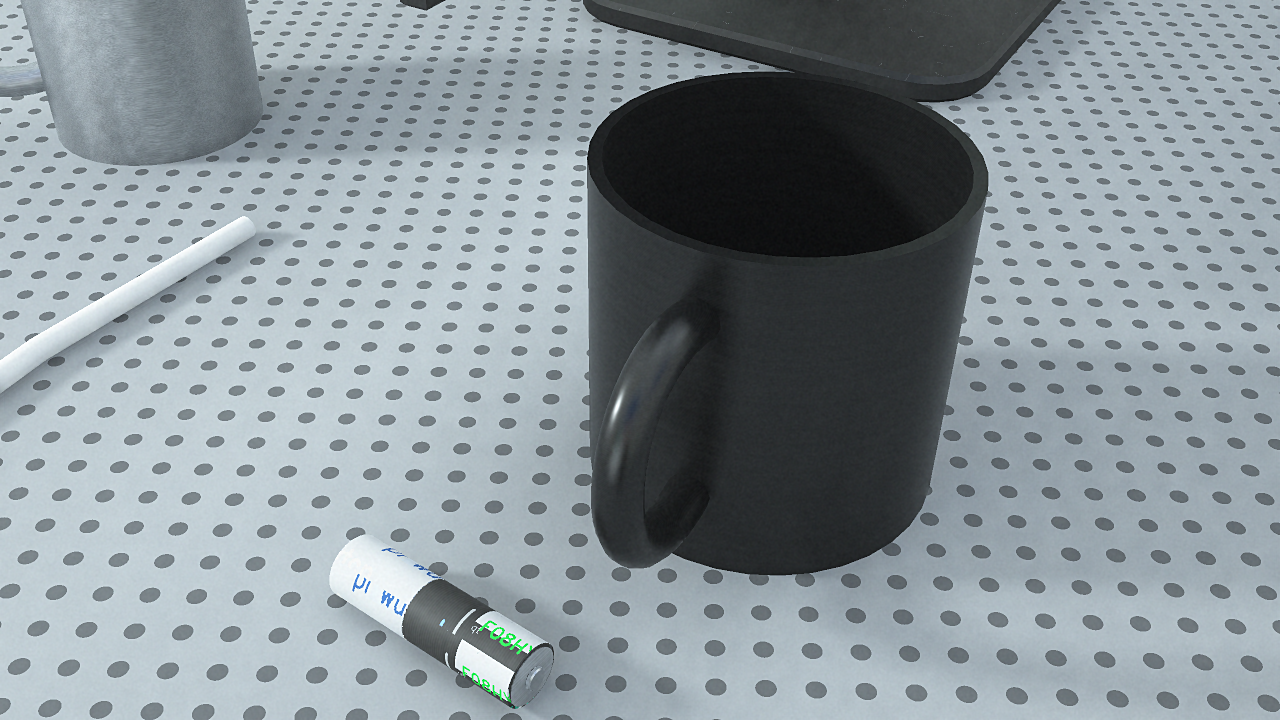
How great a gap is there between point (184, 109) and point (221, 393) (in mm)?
131

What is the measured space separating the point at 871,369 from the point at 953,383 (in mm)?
94

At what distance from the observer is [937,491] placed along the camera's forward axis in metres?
0.316

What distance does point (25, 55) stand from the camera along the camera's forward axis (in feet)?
1.643

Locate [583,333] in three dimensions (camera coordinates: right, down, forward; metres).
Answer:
(-0.015, -0.007, 0.365)

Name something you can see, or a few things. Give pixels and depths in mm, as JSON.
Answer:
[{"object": "mug", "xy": [777, 340], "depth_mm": 255}]

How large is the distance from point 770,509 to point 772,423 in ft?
0.078

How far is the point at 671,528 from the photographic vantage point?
27.1 centimetres

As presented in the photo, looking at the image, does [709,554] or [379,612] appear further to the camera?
[709,554]

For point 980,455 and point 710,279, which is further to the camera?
point 980,455

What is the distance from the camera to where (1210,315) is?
376 millimetres

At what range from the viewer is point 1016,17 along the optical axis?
20.41 inches

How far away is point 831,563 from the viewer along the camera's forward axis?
295 mm

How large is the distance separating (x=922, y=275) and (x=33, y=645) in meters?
0.195

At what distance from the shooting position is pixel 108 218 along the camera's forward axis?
1.342 ft

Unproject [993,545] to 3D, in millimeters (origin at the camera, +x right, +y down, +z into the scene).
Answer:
(80, 42, 302)

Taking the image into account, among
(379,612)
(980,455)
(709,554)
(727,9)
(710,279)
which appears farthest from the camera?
(727,9)

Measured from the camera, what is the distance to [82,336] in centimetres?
35.7
